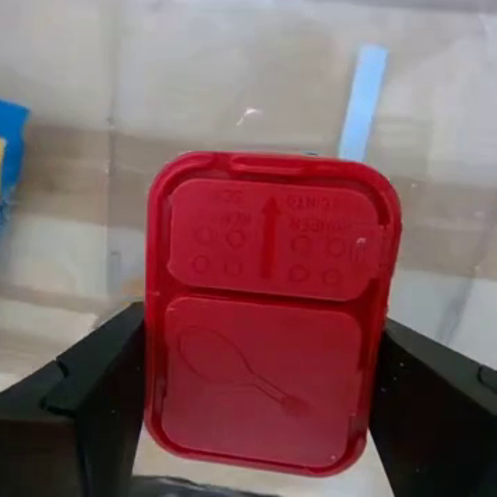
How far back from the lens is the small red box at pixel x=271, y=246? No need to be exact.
8cm

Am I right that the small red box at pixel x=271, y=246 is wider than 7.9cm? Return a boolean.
false

